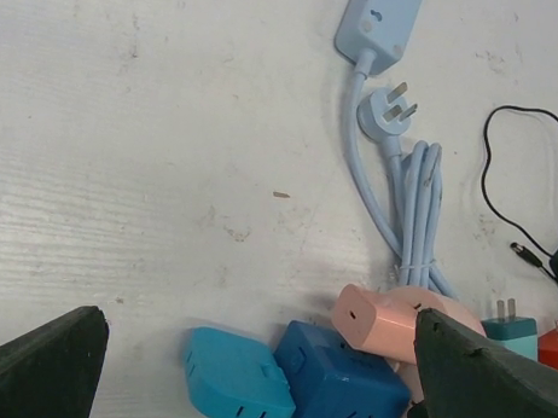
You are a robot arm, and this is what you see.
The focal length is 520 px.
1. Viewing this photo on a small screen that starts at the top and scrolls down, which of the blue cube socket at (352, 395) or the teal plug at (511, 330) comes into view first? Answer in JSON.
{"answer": "the teal plug"}
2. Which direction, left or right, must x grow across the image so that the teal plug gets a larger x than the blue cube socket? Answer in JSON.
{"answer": "right"}
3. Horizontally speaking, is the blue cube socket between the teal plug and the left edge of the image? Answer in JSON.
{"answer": "yes"}
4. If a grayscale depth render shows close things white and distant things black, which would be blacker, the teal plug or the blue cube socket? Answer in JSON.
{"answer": "the teal plug"}
